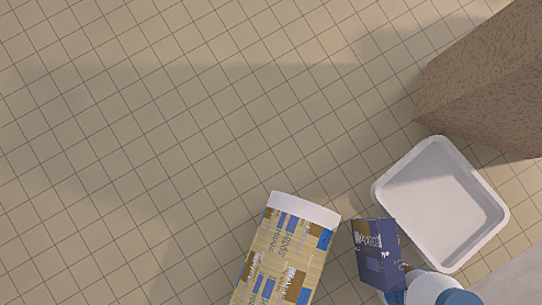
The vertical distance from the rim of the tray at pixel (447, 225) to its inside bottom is 11 millimetres.
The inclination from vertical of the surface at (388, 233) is 90°.
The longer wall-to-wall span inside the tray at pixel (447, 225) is 96 millimetres.
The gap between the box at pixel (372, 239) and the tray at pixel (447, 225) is 14 millimetres.
